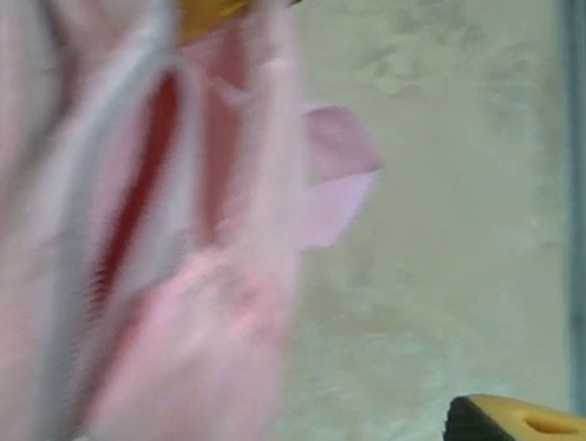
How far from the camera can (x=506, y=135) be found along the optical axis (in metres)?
0.431

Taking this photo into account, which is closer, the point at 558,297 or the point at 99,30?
the point at 99,30

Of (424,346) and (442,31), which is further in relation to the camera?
(442,31)

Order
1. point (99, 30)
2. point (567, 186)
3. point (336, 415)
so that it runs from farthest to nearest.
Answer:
point (567, 186) > point (336, 415) > point (99, 30)

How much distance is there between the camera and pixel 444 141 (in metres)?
0.416

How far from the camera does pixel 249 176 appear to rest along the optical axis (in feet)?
0.520

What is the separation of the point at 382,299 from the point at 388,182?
0.080 meters

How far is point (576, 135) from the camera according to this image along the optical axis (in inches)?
17.45

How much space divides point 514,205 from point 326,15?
196 mm

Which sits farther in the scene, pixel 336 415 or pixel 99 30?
pixel 336 415

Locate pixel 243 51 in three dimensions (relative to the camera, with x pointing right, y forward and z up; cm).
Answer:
(-1.4, 17.7, 4.7)

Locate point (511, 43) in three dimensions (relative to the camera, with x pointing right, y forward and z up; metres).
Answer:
(0.160, 0.494, 0.131)

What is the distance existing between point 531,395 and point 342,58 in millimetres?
247

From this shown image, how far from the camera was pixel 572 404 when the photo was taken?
1.064ft

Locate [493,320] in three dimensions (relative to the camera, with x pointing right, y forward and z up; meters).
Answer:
(0.100, 0.342, -0.050)

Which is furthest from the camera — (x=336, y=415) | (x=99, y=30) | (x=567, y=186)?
(x=567, y=186)

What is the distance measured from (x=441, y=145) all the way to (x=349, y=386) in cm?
17.7

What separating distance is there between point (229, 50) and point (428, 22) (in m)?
0.350

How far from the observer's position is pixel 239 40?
179mm

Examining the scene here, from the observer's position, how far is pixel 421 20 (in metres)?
0.494

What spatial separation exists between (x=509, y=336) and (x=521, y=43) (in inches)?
10.00

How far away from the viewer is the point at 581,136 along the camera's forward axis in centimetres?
44.2

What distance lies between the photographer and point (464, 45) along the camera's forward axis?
1.586ft
